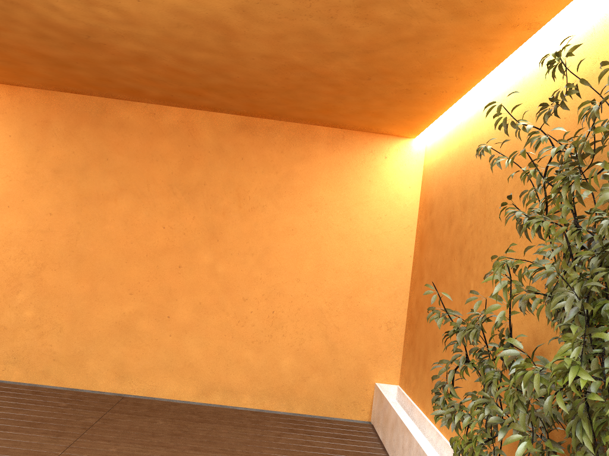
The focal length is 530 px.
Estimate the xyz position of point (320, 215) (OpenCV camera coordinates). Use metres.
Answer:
(0.17, -0.13, 5.53)

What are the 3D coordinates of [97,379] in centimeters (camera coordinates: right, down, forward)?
(-210, 154, 535)

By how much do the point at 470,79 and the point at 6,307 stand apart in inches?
192

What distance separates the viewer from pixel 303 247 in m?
5.51

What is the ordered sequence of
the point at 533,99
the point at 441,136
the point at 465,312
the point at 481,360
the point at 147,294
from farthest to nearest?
1. the point at 147,294
2. the point at 441,136
3. the point at 465,312
4. the point at 533,99
5. the point at 481,360

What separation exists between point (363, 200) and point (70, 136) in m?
3.12

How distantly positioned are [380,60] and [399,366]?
10.6 ft

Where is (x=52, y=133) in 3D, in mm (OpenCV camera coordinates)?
(-2606, -975, 5457)

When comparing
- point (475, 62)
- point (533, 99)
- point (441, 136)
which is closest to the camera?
point (533, 99)

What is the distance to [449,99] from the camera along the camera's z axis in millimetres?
4219

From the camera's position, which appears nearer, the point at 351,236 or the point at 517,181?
the point at 517,181

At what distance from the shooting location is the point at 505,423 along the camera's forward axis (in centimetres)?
193

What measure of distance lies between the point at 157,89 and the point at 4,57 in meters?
1.29

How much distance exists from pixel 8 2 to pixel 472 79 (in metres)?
3.14

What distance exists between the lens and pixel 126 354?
5376 mm

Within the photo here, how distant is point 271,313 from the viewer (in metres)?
5.46

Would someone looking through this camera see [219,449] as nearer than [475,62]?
No

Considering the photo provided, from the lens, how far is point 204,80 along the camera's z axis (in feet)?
14.8

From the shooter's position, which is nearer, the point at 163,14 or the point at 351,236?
the point at 163,14

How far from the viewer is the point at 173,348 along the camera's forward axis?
17.7ft

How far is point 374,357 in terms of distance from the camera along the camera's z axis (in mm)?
5481

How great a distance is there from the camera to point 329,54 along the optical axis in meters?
3.61

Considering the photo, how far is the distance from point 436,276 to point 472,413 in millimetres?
2515
